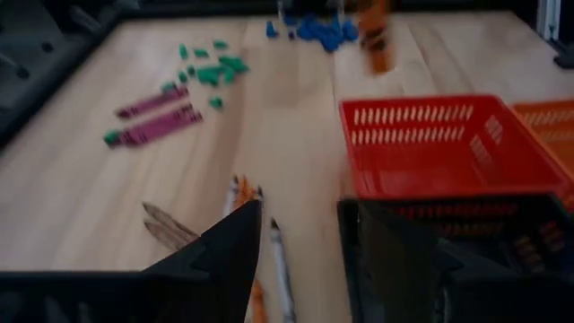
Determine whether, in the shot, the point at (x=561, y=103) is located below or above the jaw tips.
In the shot, the point at (x=561, y=103) is above the jaw tips.
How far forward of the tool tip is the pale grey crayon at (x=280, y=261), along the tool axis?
About 0.095 m along the axis.
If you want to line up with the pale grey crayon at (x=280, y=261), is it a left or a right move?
Left, judging by the image.
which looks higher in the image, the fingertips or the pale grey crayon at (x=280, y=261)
The fingertips are higher in the image.
